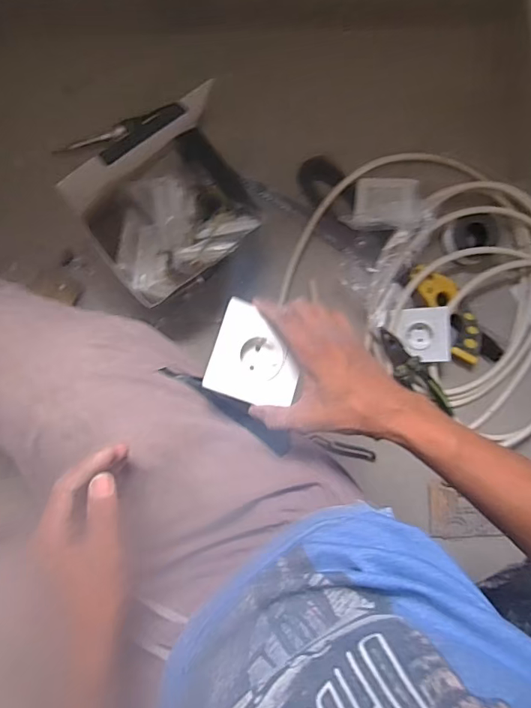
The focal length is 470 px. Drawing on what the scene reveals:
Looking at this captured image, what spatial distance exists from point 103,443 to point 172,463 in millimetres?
63

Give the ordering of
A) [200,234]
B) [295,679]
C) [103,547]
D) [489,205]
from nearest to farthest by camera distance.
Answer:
[295,679], [103,547], [200,234], [489,205]

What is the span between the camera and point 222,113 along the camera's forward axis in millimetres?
736

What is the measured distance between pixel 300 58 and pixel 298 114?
73 millimetres

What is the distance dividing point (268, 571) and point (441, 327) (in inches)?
19.53

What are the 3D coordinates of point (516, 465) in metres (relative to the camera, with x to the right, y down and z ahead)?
(0.199, 0.088, 0.377)

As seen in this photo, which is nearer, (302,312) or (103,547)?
(103,547)

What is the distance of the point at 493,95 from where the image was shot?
2.517 feet

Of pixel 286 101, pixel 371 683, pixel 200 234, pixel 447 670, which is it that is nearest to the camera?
pixel 447 670

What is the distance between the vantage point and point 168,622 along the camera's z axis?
42.8 centimetres

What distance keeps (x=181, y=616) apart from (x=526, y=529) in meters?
0.303

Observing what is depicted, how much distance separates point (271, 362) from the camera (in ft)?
1.518

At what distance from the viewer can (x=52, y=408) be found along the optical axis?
43.5cm

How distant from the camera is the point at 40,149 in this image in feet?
2.399

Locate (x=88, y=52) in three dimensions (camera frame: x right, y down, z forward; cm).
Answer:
(-26.3, -44.7, 70.4)

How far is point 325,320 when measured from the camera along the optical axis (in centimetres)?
44.0

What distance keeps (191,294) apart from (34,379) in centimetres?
34.4

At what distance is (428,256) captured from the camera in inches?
32.24

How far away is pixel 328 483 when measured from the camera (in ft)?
1.511

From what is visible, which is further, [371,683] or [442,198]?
[442,198]

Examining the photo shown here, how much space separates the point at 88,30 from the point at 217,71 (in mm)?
193

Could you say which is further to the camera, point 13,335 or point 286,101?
point 286,101

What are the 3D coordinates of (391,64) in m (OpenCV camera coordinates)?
(0.196, -0.448, 0.736)
